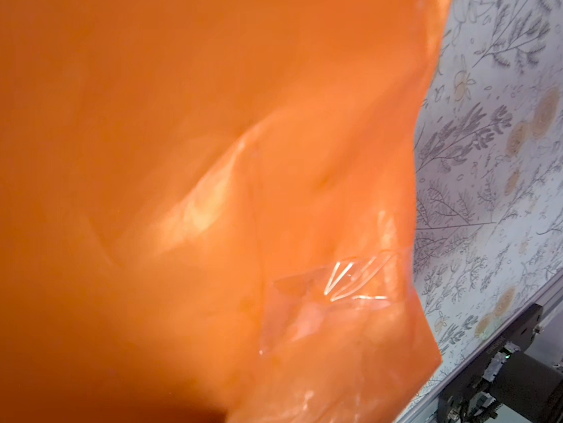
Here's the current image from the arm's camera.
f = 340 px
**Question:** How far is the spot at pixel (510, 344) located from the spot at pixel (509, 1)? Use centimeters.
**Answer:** Somewhere around 36.6 cm.

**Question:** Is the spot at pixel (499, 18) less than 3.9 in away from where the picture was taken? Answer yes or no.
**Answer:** No

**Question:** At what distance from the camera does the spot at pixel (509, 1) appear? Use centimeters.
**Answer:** Maybe 24.1 cm.

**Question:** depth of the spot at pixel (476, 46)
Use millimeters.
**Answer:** About 234 mm.

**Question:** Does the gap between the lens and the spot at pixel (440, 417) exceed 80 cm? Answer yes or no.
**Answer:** No

